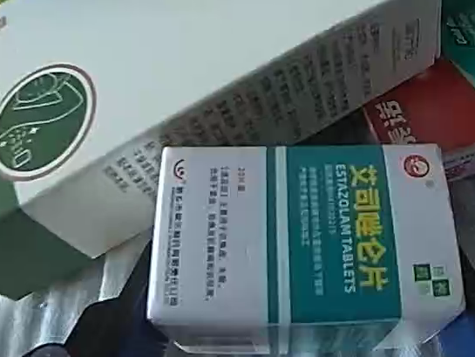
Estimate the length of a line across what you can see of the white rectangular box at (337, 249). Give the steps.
True size ≈ 5.8 cm
Opposite edges: (152, 251), (458, 248)
Apparent size = √((458 − 152)² + (251 − 248)²) = 306 px
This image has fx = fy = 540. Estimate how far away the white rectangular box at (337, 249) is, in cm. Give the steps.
Distance from the camera = focal length × true size ÷ apparent size = 540 × 5.8 ÷ 306 = 10.2 cm
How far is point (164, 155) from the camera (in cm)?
10.6
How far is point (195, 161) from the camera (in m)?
0.11
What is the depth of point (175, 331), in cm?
9.4
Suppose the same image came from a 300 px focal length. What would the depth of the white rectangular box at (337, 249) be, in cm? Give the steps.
Distance from the camera = focal length × true size ÷ apparent size = 300 × 5.8 ÷ 306 = 5.7 cm
